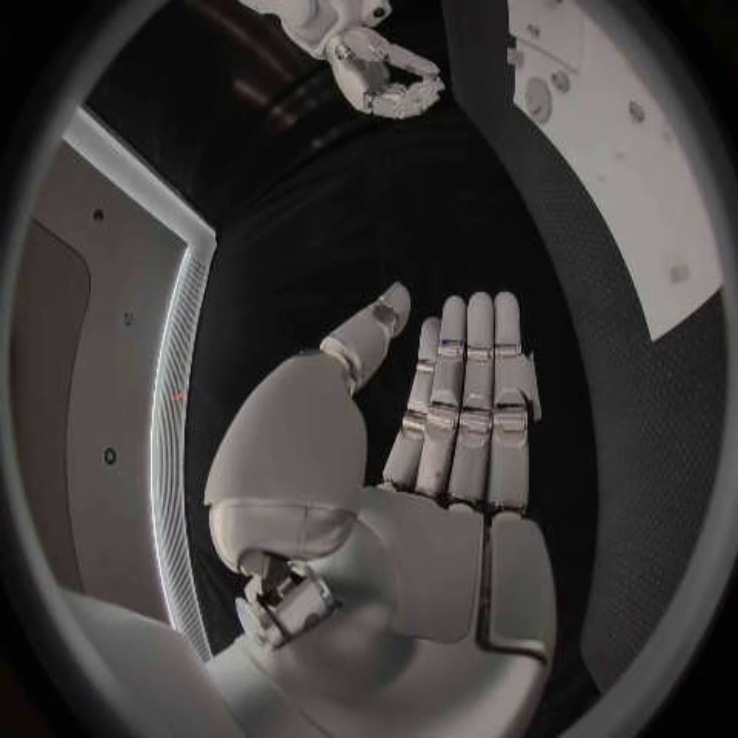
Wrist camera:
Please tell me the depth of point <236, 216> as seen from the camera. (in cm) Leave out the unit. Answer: 135.1
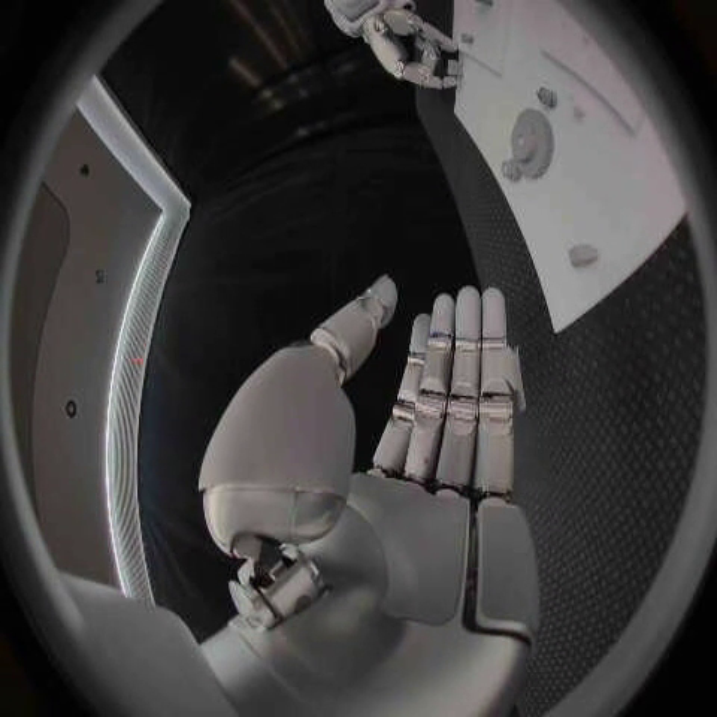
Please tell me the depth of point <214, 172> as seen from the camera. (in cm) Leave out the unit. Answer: 107.8
